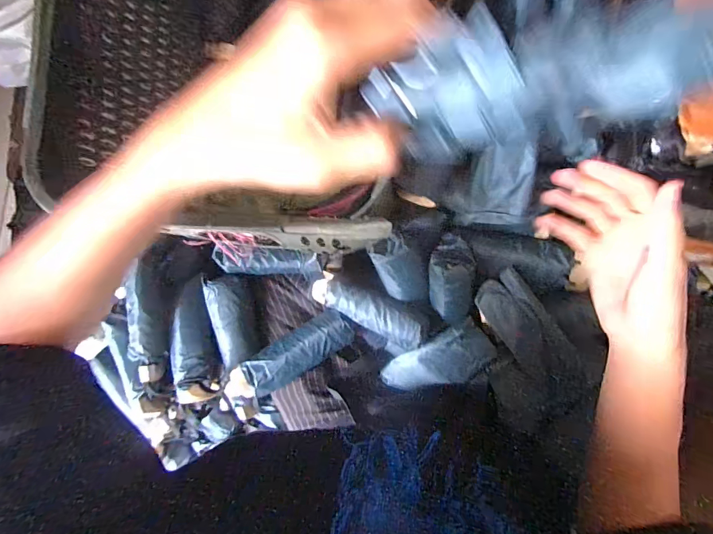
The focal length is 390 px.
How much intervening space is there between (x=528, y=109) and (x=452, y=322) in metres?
0.410

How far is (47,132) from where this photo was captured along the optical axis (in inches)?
16.83

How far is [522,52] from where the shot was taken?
0.141 m

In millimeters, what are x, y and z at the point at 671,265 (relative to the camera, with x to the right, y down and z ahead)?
(212, -1, 254)

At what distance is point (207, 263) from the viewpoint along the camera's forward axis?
0.567m

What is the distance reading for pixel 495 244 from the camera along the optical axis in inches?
19.05

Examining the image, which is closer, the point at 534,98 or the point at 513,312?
the point at 534,98

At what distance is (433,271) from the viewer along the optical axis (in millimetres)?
512

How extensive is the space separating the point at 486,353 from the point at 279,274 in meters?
0.320

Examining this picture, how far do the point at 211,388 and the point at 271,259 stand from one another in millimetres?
197

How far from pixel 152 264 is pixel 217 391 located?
200 mm

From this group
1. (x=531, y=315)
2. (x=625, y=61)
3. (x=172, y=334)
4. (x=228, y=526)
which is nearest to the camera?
(x=625, y=61)

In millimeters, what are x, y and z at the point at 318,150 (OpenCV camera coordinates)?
(-17, -52, 173)

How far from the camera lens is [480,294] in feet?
1.683

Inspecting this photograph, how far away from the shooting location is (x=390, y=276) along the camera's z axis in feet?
1.681

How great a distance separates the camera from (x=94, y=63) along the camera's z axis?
48.0 centimetres

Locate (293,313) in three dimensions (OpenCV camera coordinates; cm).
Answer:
(-9.6, 7.1, 59.9)

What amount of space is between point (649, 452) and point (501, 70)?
12.99 inches

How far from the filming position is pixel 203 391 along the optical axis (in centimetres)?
55.7

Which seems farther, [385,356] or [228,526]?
[385,356]

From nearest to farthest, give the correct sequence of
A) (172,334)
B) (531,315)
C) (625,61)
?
(625,61) → (531,315) → (172,334)

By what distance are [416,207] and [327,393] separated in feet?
0.971

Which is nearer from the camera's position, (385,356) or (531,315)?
(531,315)
